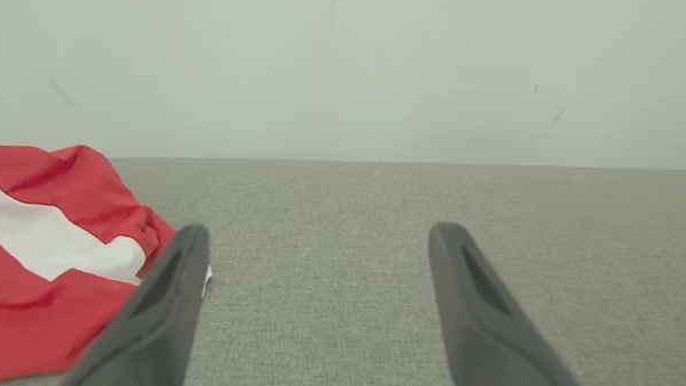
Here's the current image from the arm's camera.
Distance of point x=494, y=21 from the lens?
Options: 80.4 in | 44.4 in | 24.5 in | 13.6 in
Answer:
24.5 in
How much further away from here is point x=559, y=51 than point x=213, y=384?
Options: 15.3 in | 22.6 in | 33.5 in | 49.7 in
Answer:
15.3 in
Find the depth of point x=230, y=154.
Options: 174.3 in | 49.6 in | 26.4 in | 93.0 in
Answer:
26.4 in
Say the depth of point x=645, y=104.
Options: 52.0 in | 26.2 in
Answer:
26.2 in
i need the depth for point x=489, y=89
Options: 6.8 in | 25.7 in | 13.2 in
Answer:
25.7 in
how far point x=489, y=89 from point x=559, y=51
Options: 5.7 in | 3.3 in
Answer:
3.3 in
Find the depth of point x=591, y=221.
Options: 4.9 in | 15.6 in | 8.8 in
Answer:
15.6 in
